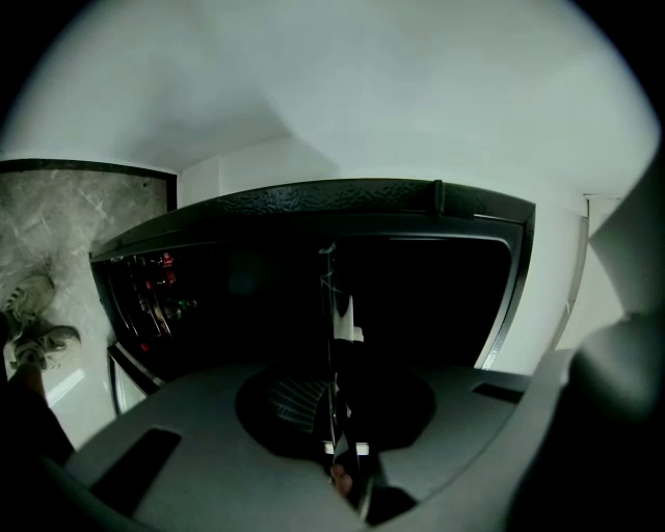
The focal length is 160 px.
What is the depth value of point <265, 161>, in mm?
459
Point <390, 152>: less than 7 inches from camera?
no
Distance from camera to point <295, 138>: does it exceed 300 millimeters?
yes
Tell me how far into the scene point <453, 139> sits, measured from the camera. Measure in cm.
38.0
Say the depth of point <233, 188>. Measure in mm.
491
